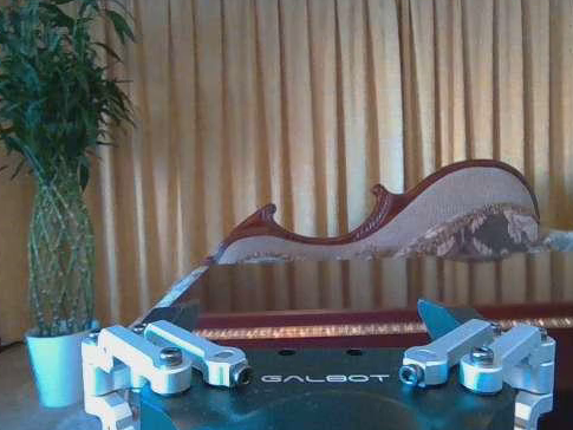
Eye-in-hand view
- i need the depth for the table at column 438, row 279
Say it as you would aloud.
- ninety-five centimetres
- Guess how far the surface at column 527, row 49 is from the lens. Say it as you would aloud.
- two hundred eighty-five centimetres
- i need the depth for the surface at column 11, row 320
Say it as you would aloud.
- two hundred ninety-three centimetres
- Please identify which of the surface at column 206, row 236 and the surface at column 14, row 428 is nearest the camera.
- the surface at column 14, row 428
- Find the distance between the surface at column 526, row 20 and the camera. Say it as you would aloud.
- two hundred eighty-four centimetres
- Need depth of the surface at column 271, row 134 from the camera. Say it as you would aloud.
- two hundred eighty-seven centimetres
